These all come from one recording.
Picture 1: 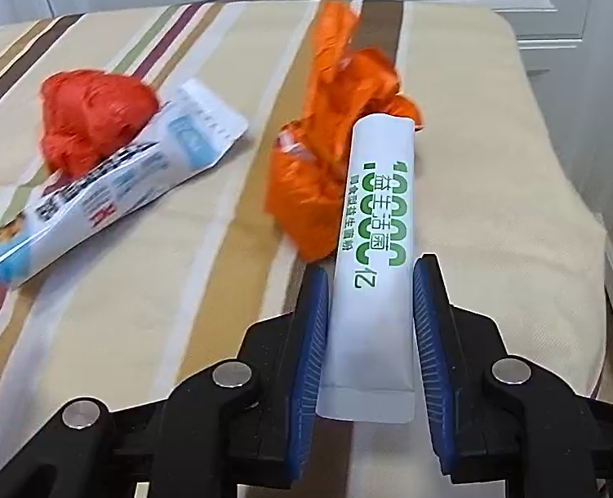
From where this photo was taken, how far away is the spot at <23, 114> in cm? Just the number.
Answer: 29.2
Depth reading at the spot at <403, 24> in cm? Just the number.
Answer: 29.3
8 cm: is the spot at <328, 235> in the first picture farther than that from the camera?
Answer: yes
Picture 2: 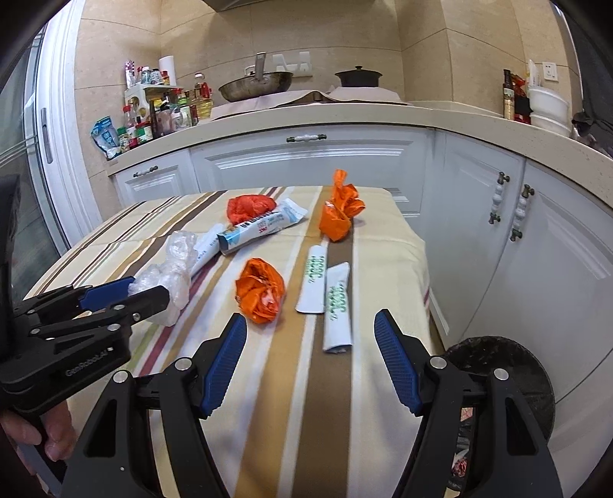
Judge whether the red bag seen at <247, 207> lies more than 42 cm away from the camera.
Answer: no
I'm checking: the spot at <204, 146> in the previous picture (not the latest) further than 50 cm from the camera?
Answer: no
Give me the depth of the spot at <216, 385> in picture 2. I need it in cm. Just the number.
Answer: 7.3
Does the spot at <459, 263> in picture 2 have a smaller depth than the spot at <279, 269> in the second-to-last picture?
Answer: no
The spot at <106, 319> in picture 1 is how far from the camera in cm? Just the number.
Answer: 18.5
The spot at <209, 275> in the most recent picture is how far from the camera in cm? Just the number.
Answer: 24.5
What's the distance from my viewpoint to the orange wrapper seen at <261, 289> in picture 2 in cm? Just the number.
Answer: 18.2
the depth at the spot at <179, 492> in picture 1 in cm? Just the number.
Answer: 5.9
